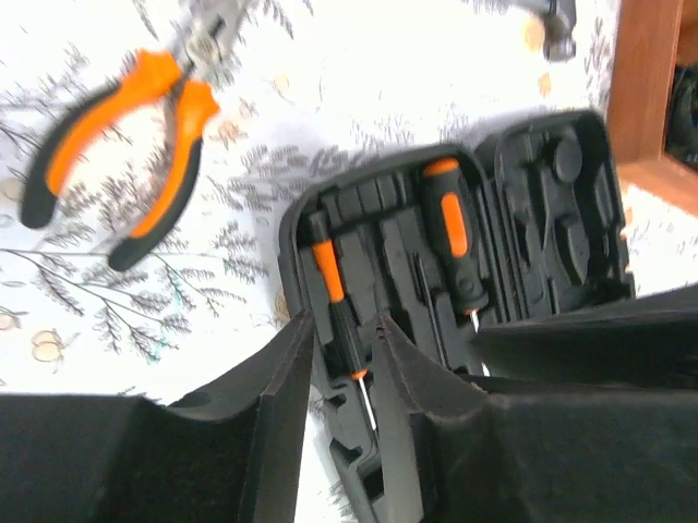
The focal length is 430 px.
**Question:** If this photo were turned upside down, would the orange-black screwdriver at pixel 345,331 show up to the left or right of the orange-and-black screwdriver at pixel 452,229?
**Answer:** right

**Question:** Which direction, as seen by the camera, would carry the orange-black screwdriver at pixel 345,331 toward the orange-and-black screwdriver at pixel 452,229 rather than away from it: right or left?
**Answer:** right

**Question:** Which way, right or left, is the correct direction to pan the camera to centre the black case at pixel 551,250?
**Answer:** right

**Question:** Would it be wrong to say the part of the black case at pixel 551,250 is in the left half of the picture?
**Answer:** yes

